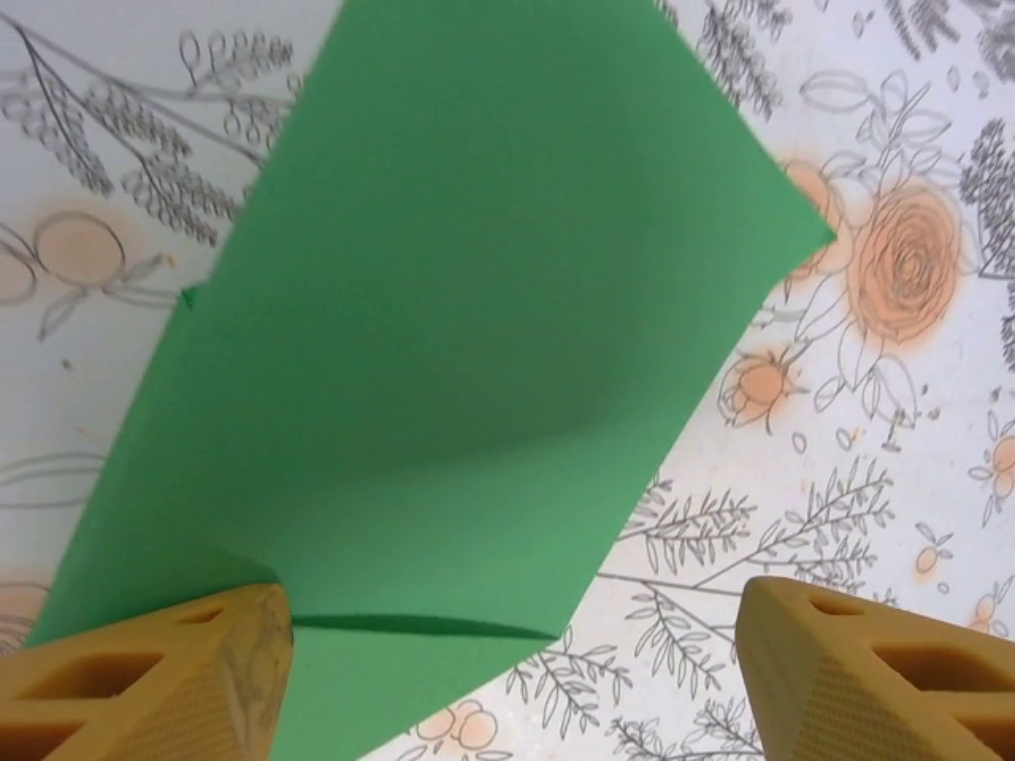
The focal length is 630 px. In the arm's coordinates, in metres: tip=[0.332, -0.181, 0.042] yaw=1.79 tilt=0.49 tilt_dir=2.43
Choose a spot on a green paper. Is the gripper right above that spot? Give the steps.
Green paper: at (513, 233)
Spot straight below the gripper: (461, 550)
Error right in the picture ≈ 0.008 m
Error up in the picture ≈ 0.057 m
Picture right, in the arm's axes = (cos(yaw), sin(yaw)) = (cos(1.79), sin(1.79)) = (-0.217, 0.976)
Picture up, in the arm's axes = (-sin(yaw), cos(yaw)) = (-0.976, -0.217)
Move = error right · picture right + error up · picture up = 0.008 · (-0.217, 0.976) + 0.057 · (-0.976, -0.217) = (-0.057, -0.005) m
Goal = tip + move = (0.332, -0.181) + (-0.057, -0.005) = (0.275, -0.186) m
Distance to move = √((-0.057)² + (-0.005)²) = 0.057 m
Lined up (within 0.02 m)? 0.057 ≥ 0.02, so no
